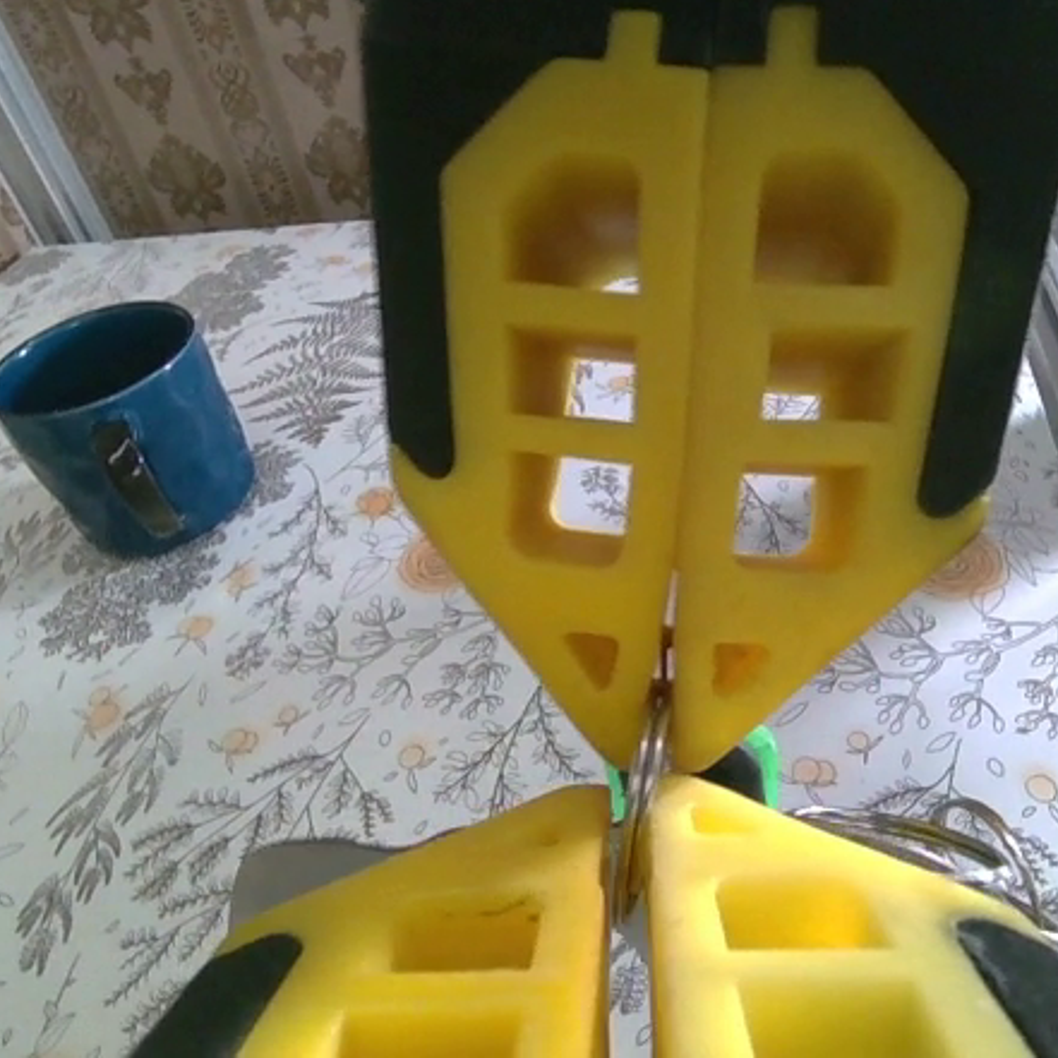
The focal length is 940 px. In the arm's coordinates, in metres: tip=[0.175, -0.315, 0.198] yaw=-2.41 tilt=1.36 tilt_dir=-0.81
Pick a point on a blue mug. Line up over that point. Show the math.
Blue mug: pixel (111, 404)
Where the gripper would land: (625, 825)
Offset right in the image ≈ -0.212 m
Offset up in the image ≈ 0.255 m
Image right, in the arm's axes = (cos(yaw), sin(yaw)) = (cos(-2.41), sin(-2.41)) = (-0.744, -0.668)
Image up, in the arm's axes = (-sin(yaw), cos(yaw)) = (0.668, -0.744)
Move = offset right · image right + offset up · image up = -0.212 · (-0.744, -0.668) + 0.255 · (0.668, -0.744) = (0.328, -0.048) m
Target = tip + move = (0.175, -0.315) + (0.328, -0.048) = (0.503, -0.363) m
Length of the move = √(0.328² + (-0.048)²) = 0.331 m
Already lined up (within 0.02 m)? 0.331 ≥ 0.02, so no
